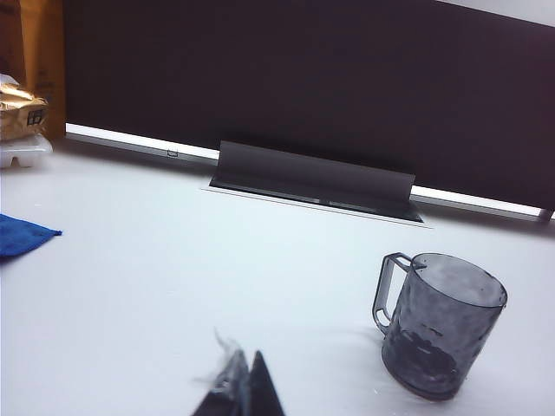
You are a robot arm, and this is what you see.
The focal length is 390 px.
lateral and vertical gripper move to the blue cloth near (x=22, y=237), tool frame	Left: 274 millimetres, down: 152 millimetres
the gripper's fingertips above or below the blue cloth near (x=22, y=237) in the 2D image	Below
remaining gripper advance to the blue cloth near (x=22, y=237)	288 millimetres
